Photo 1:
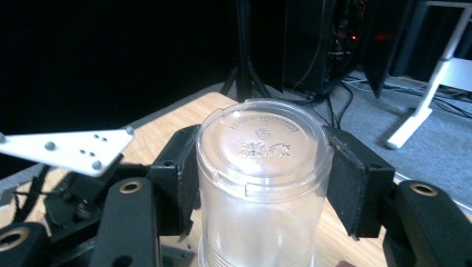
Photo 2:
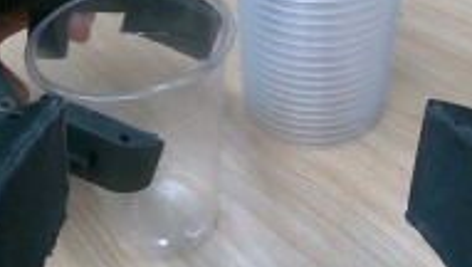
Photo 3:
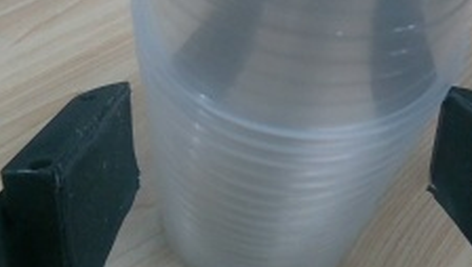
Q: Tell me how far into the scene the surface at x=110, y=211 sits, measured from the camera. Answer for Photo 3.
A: It's about 0.3 feet away.
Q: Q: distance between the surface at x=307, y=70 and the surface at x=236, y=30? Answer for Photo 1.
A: Estimated: 1.7 feet.
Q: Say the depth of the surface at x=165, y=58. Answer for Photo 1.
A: Looks like 4.1 feet.
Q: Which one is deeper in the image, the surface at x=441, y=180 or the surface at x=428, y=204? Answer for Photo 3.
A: The surface at x=428, y=204 is deeper.
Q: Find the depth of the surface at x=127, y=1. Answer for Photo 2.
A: The surface at x=127, y=1 sits about 0.7 feet away.
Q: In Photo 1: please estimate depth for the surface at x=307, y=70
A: 5.2 feet or so.
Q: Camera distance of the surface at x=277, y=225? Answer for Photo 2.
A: Maybe 0.8 feet.
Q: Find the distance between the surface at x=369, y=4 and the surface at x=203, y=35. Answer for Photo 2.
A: About 0.2 feet apart.
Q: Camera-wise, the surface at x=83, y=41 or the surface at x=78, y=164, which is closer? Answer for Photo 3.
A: The surface at x=78, y=164 is in front.
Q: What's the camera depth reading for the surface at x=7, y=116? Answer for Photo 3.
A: About 0.6 feet.
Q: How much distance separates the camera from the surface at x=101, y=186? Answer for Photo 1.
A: The camera is 0.7 feet from the surface at x=101, y=186.
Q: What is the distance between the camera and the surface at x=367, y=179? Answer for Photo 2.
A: Roughly 0.8 feet from the viewpoint.
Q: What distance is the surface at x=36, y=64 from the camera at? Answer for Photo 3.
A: It's about 0.7 feet away.
